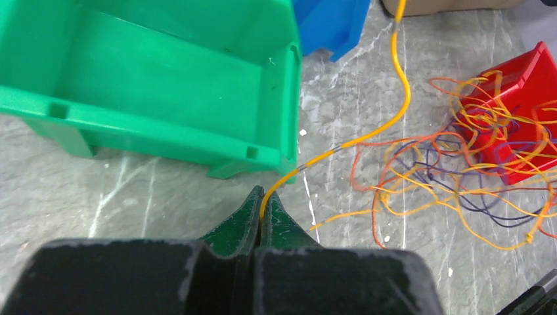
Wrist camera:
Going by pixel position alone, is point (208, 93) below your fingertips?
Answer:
No.
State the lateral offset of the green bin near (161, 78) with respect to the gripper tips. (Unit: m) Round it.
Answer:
Close to 0.08 meters to the left.
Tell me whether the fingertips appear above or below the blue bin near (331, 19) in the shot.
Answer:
The fingertips appear below the blue bin near (331, 19) in the shot.
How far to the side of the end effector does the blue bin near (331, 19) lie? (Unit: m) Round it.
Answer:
0.05 meters to the right.
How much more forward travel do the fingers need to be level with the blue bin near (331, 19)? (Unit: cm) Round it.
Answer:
Around 15 centimeters forward.
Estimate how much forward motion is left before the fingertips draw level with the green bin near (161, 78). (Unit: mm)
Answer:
About 104 millimeters along the axis.
